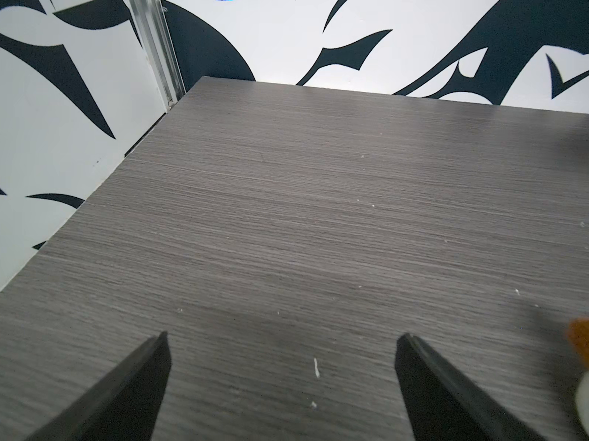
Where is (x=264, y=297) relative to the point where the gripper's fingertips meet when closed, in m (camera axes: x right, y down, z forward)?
(-0.015, 0.005, 0.089)

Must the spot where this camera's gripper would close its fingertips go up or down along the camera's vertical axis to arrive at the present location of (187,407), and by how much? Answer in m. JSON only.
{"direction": "down", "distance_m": 0.053}

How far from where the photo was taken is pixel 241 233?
22.0cm

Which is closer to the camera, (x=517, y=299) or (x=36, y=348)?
(x=36, y=348)

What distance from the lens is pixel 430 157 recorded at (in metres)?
0.306

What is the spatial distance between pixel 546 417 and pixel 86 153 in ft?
1.570

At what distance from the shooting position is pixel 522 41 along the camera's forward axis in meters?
0.358

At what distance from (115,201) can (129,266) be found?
0.083m

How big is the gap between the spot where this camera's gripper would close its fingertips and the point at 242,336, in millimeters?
80

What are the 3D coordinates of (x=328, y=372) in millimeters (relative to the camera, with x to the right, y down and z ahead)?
(20, 88, 158)

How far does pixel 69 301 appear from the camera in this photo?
0.567 ft

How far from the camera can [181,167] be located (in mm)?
275

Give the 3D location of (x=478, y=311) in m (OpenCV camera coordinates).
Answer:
(0.128, 0.060, 0.188)

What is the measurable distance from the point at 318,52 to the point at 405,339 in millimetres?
416

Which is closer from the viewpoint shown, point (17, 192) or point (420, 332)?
point (420, 332)

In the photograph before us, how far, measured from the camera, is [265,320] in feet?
0.573

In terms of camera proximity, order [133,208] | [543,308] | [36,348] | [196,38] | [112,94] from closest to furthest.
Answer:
[36,348] < [543,308] < [133,208] < [112,94] < [196,38]

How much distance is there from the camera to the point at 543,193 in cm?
27.1

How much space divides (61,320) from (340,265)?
210 millimetres

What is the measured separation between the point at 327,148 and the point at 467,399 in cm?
27.0

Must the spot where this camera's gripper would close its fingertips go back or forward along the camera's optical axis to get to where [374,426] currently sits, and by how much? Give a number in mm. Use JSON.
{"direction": "forward", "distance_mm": 48}

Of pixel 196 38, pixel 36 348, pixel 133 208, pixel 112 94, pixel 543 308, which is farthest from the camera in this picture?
pixel 196 38

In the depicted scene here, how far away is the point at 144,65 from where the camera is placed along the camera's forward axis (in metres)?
0.378

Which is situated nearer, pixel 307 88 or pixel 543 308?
pixel 543 308

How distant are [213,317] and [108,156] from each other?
0.304m

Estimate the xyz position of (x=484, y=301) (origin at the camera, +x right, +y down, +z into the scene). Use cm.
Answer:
(13.7, 5.5, 19.3)

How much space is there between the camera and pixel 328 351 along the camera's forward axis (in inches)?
6.51
